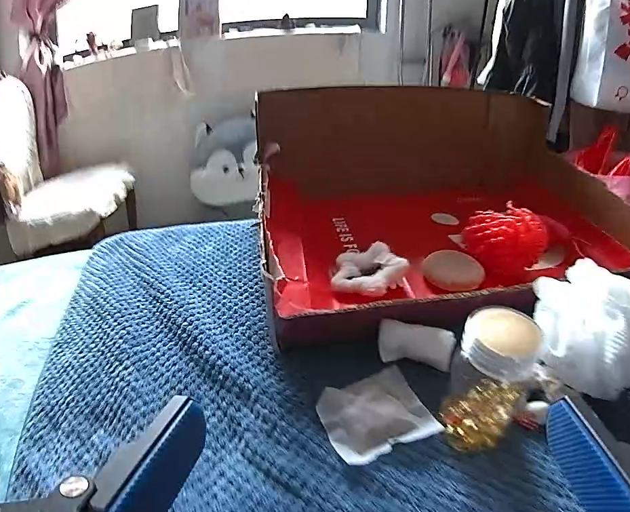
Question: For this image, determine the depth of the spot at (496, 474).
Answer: Looks like 19.4 centimetres.

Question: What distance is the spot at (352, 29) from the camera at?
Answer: Maybe 166.4 centimetres.

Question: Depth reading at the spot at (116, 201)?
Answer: I'd estimate 147.4 centimetres.

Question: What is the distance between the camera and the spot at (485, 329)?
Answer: Approximately 19.0 centimetres.

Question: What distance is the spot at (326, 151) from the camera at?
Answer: 47.9 centimetres from the camera.

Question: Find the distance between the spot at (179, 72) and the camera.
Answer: 162.3 centimetres, roughly.

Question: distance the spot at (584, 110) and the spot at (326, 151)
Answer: Around 90.5 centimetres.

